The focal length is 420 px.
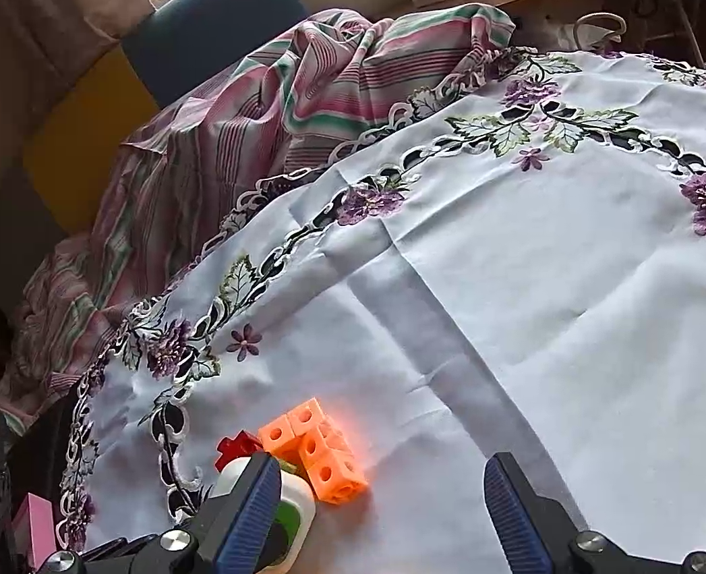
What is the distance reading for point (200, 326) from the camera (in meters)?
0.37

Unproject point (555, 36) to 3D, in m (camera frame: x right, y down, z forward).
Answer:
(0.407, -0.551, 0.687)

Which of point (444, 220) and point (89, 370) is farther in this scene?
point (89, 370)

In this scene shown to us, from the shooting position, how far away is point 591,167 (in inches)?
10.46

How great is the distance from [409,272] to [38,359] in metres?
0.75

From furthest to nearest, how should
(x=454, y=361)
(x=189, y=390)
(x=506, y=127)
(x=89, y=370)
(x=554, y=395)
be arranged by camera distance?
1. (x=89, y=370)
2. (x=506, y=127)
3. (x=189, y=390)
4. (x=454, y=361)
5. (x=554, y=395)

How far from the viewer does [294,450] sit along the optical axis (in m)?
0.21

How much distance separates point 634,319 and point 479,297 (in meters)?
0.09

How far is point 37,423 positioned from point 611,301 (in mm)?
726

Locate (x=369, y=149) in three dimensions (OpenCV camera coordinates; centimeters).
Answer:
(1.6, -14.5, 42.0)

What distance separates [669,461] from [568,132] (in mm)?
274

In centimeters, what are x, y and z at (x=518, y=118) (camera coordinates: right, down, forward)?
(15.1, -16.5, 34.8)

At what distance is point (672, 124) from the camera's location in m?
0.25

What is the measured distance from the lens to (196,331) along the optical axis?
0.37 metres

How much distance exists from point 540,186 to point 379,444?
21.3 cm

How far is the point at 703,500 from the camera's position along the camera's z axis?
0.11m

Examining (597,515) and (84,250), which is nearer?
(597,515)

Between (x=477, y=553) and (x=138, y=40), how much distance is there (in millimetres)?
1044

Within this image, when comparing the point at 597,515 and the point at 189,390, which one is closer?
the point at 597,515

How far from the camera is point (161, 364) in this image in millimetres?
365

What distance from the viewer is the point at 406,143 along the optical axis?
39.1 cm

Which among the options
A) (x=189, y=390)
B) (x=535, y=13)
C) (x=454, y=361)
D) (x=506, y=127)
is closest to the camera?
(x=454, y=361)

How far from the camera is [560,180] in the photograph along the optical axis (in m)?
0.27
